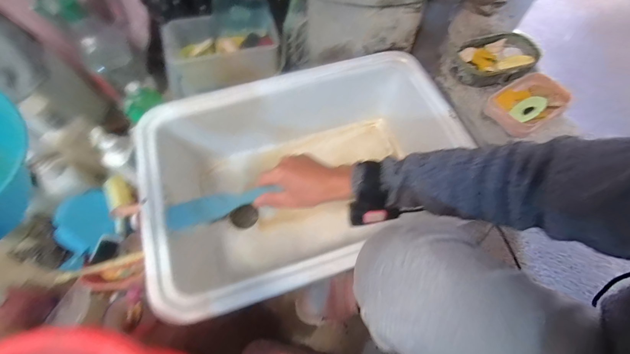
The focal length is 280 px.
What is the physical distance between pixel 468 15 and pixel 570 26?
863 mm

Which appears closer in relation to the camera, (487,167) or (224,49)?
(487,167)

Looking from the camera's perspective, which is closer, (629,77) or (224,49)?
(224,49)

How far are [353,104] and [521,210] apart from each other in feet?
1.631

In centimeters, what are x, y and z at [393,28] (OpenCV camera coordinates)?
(16.6, -31.4, 60.1)

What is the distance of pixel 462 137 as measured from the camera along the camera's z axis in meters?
0.537

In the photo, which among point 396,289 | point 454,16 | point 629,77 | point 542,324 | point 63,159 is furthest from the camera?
point 629,77

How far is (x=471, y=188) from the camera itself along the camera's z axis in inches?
12.08

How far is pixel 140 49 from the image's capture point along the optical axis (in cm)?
78.2

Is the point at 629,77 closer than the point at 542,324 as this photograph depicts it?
No

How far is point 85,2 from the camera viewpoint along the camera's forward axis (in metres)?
0.639

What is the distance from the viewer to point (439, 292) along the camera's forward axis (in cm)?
20.5

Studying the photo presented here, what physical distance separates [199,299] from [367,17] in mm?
596

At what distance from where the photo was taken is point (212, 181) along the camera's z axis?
2.294 ft

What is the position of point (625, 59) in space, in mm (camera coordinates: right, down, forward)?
(1104, -416, 1006)

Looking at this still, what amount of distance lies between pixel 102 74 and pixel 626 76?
162.2cm

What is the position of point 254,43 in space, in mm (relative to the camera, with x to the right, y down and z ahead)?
(-153, -337, 716)

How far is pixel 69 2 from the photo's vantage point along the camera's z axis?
620 millimetres

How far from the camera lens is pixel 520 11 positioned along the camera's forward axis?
26.62 inches

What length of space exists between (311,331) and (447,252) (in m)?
0.457

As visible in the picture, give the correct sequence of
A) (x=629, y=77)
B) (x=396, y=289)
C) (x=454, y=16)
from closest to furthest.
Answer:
(x=396, y=289) → (x=454, y=16) → (x=629, y=77)

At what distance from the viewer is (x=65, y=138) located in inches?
24.17

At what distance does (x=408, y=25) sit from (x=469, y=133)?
259mm
